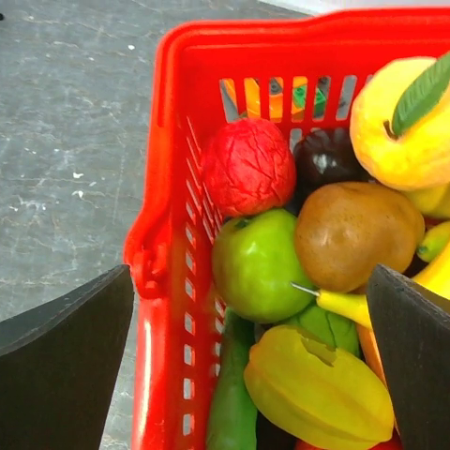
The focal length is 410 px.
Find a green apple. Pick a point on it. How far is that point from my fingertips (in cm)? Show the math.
Where the fingertips would meet: pixel (249, 272), depth ≈ 15.0 cm
Green apple: pixel (257, 267), depth ≈ 25.8 cm
Forward = object depth - fingertip depth = 25.8 - 15.0 = 10.8 cm
Right of the fingertips ≈ 0.4 cm
Down from the fingertips ≈ 0.9 cm
Straight-line distance = √(forward² + right² + down²) = √(10.8² + 0.4² + 0.9²) = 10.8 cm
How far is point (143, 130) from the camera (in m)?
0.494
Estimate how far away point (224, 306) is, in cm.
32.9
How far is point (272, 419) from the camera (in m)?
0.241
